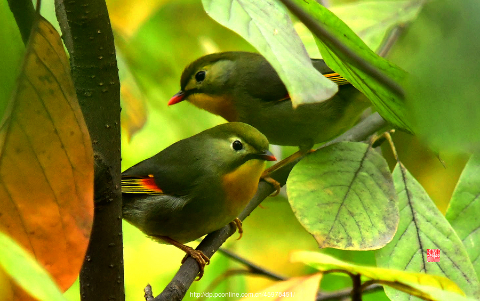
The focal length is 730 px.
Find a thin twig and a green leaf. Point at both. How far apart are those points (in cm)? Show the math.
Thin twig: at (257, 199), depth ~ 56.3 cm
Green leaf: at (382, 275), depth ~ 35.3 cm
Difference across the image ~ 6.0 cm
Depth difference = 56.3 - 35.3 = 21.0 cm
Total distance = sqrt(difference across the image**2 + depth difference**2) = sqrt(6.0**2 + 21.0**2) = 21.8 cm
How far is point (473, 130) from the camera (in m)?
0.294
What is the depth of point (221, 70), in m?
0.700
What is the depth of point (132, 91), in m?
0.529
